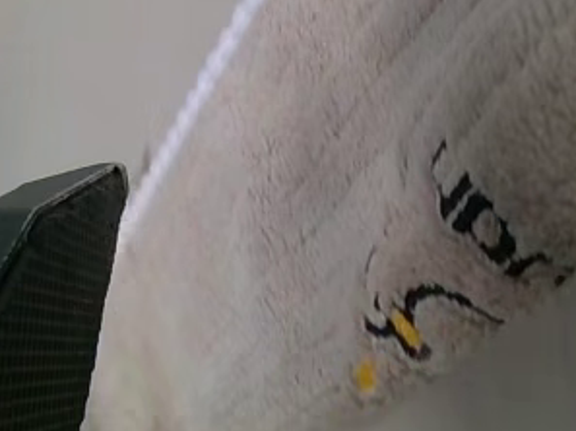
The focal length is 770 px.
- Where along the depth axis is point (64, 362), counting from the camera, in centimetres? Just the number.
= 8.3
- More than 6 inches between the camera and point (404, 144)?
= Nope
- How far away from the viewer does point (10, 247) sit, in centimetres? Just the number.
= 7.1
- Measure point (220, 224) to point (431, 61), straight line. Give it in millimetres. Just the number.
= 85
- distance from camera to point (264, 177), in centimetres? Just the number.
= 15.0
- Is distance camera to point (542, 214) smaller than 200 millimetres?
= Yep
